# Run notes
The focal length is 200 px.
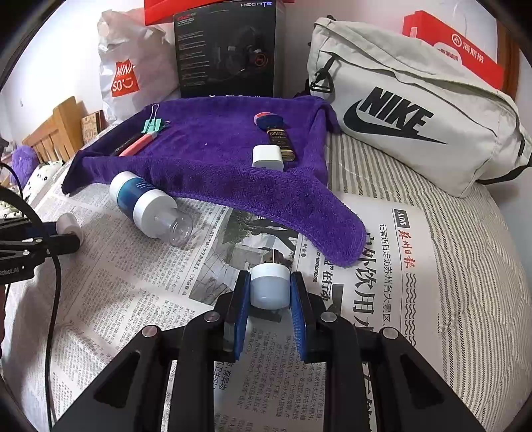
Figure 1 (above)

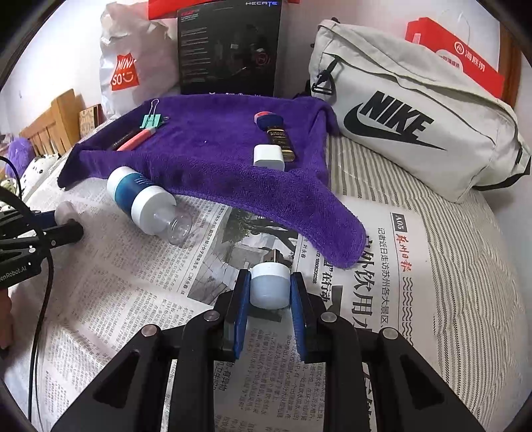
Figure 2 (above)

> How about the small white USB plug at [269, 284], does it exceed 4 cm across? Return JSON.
{"result": false}
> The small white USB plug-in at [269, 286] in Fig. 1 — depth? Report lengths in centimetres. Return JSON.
{"result_cm": 10.6}
